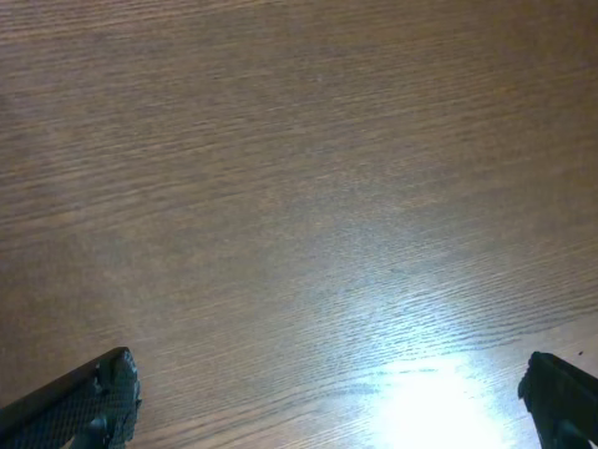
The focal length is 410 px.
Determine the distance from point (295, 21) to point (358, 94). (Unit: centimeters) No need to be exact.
6 cm
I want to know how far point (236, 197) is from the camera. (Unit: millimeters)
256 mm
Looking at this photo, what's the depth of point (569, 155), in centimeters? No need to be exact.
29 cm
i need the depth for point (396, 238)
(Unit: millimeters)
281 mm
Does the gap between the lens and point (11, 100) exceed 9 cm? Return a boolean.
true
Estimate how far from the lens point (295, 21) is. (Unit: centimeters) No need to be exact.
24 cm
